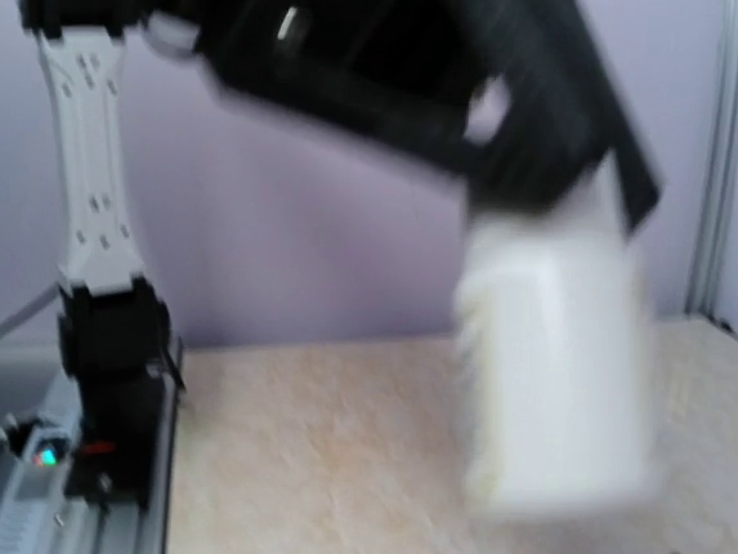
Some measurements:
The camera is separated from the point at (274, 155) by 72.3 cm.
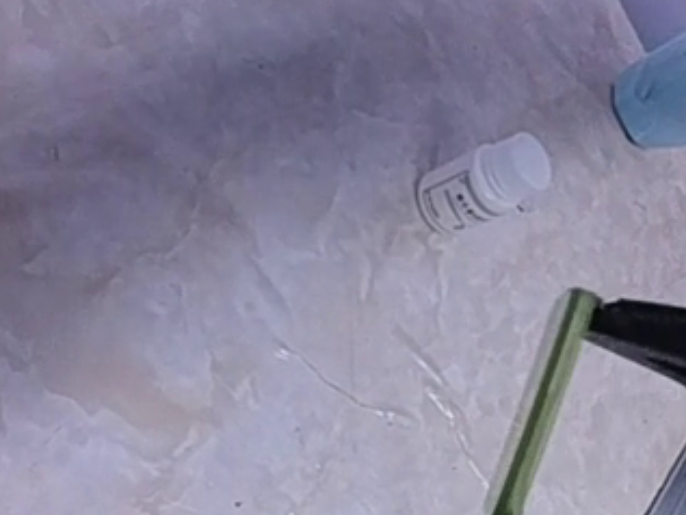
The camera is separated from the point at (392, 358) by 32.9 cm.
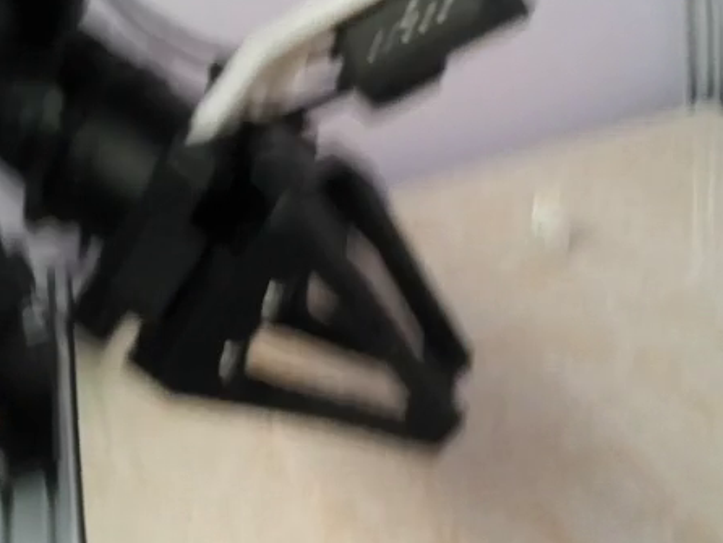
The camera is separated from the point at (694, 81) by 92.8 cm.
